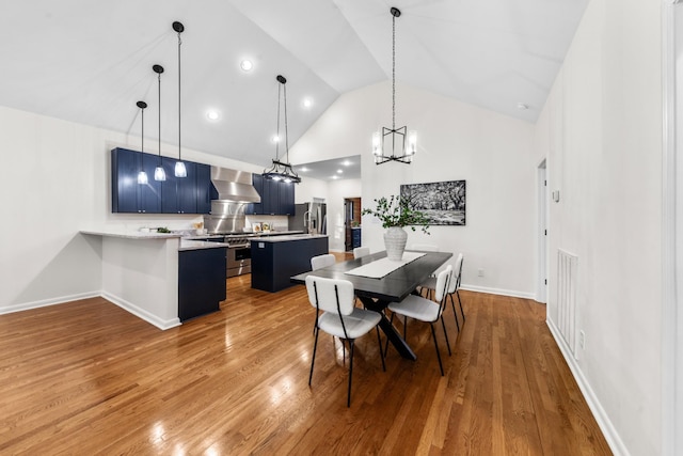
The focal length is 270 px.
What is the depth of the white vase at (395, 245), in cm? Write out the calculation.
Edges: (395, 226), (395, 261)
Physical size ≈ 37.7 cm
Size in pixels = 261 − 226 = 35 px
Distance from the camera = focal length × physical size / size in pixels = 270 × 37.7 / 35 = 290.8 cm
